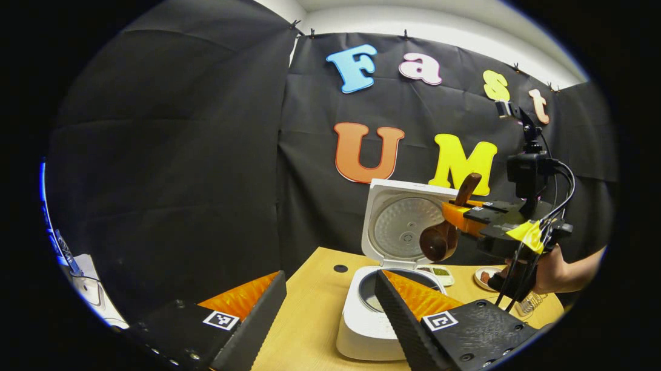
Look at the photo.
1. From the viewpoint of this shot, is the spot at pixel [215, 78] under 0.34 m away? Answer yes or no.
no
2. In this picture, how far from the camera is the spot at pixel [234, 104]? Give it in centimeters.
60.4
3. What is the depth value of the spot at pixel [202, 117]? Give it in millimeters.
508
